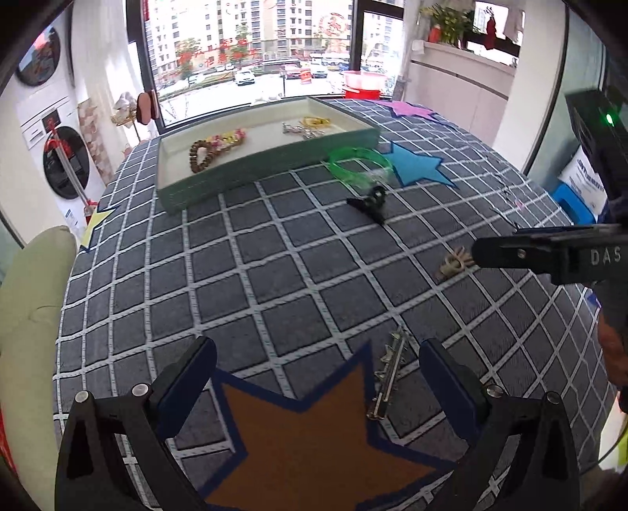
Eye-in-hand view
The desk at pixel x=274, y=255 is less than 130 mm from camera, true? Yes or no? No
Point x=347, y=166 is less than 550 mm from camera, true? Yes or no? Yes
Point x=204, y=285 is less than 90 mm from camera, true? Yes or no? No
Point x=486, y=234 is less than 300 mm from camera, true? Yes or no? Yes
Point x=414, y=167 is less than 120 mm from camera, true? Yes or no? No
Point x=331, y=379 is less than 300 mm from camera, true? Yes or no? Yes
